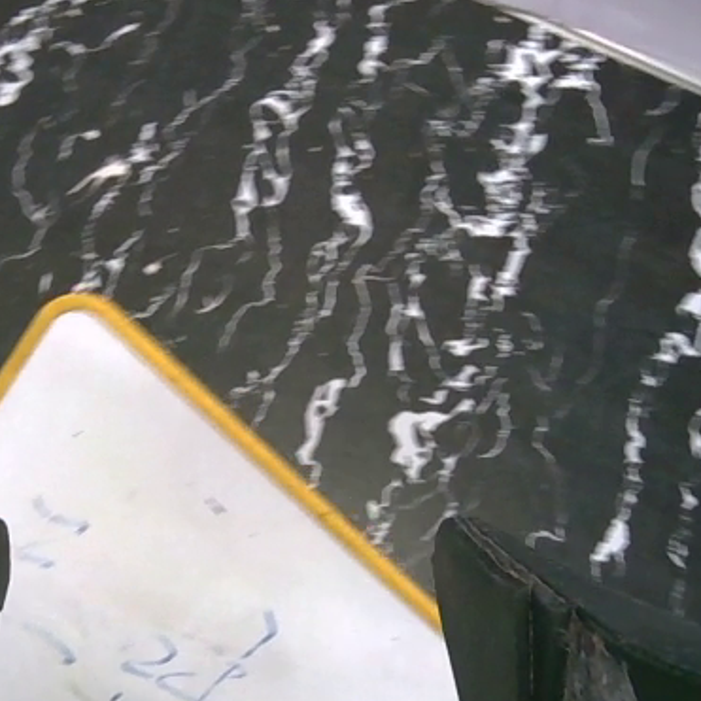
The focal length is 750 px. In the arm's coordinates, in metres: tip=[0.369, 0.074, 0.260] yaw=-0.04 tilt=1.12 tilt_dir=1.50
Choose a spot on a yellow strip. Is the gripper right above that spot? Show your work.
Yellow strip: pixel (157, 358)
Where the gripper would land: (211, 572)
Error right in the image ≈ -0.020 m
Error up in the image ≈ 0.072 m
Image right, in the arm's axes = (cos(yaw), sin(yaw)) = (cos(-0.04), sin(-0.04)) = (0.999, -0.040)
Image up, in the arm's axes = (-sin(yaw), cos(yaw)) = (0.040, 0.999)
Move = error right * image right + error up * image up = -0.020 * (0.999, -0.040) + 0.072 * (0.040, 0.999) = (-0.017, 0.073) m
New position = tip + move = (0.369, 0.074) + (-0.017, 0.073) = (0.352, 0.147) m
Length of the move = sqrt((-0.017)^2 + 0.073^2) = 0.075 m
Lined up (within 0.02 m)? 0.075 >= 0.02, so no
